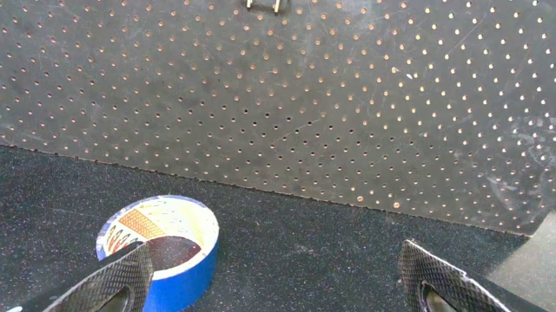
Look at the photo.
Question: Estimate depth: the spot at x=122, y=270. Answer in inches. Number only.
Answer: 3.1

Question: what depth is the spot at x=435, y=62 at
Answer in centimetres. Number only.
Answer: 30.5

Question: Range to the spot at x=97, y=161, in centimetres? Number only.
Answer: 37.3

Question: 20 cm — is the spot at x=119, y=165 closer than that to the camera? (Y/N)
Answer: N

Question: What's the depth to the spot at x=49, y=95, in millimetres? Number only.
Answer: 344

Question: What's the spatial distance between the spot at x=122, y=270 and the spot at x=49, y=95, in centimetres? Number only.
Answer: 36.8

